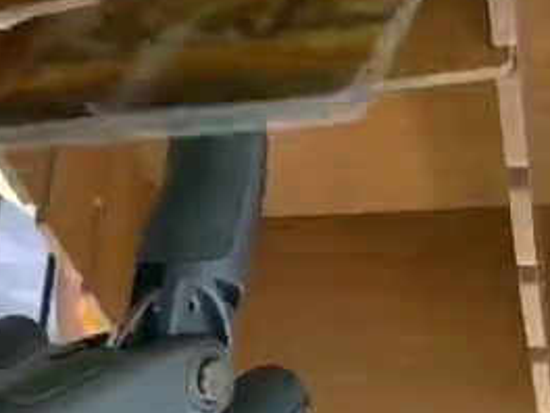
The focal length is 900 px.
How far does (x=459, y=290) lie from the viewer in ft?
0.784

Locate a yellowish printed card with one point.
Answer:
[201,49]

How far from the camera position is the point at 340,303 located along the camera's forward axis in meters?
0.247

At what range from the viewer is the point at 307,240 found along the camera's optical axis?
10.23 inches

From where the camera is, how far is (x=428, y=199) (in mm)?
248

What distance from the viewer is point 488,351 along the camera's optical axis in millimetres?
230

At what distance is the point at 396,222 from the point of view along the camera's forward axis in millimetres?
254

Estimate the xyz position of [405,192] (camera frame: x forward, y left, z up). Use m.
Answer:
(0.247, -0.033, 0.004)

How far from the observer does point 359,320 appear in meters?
0.244

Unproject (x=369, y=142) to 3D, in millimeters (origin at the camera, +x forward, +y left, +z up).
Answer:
(233, -23, 16)

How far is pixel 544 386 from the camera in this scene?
207 mm
